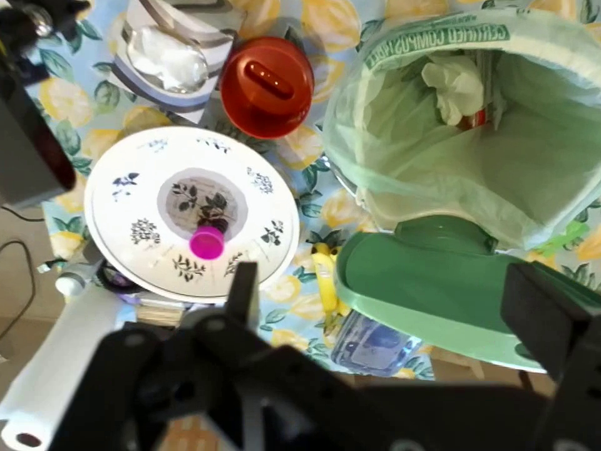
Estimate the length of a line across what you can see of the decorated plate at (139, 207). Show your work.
True span ~ 33.7 cm
Edges: (93, 175), (293, 255)
Span in pixels = sqrt((293 - 93)**2 + (255 - 175)**2) = 215 px
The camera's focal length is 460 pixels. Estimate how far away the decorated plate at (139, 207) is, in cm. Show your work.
Depth = focal length * true span / span in pixels = 460 * 33.7 / 215 = 72.1 cm
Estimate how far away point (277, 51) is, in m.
0.61
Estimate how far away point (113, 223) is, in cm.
76.4
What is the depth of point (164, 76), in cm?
52.0
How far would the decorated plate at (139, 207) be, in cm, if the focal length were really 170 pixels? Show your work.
Depth = focal length * true span / span in pixels = 170 * 33.7 / 215 = 26.6 cm
